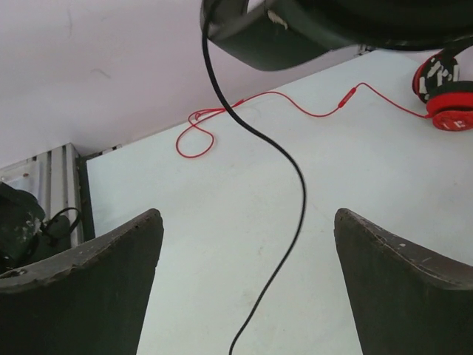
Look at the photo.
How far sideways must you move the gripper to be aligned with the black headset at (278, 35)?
11 mm to the right.
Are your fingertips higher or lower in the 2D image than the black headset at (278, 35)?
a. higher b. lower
b
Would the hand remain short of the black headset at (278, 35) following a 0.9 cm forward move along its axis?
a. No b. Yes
b
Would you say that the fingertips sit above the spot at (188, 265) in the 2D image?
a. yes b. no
a
